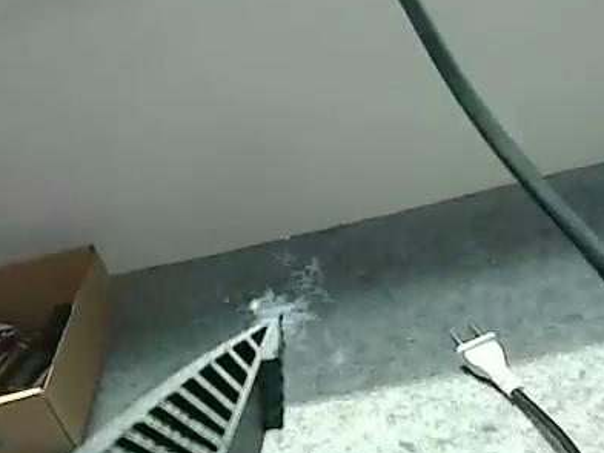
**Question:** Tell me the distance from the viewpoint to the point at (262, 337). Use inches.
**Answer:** about 4.8 inches

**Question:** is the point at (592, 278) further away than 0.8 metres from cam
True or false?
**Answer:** false

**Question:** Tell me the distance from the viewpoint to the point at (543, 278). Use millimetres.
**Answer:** about 420 millimetres

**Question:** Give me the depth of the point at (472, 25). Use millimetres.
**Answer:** about 462 millimetres

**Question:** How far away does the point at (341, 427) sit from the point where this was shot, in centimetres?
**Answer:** about 35.9 centimetres

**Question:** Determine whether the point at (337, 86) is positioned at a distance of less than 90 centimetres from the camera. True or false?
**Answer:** true

